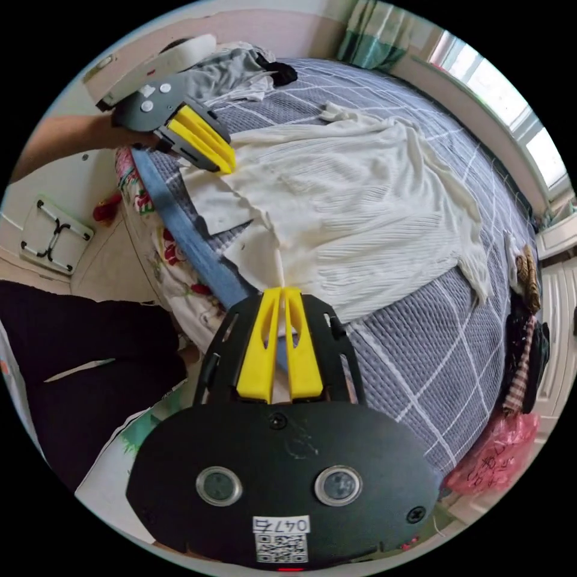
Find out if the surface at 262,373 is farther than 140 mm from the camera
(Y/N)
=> N
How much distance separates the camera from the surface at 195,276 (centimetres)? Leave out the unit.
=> 21.2
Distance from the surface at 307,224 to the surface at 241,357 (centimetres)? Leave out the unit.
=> 18.6
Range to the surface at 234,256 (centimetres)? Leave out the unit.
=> 20.7
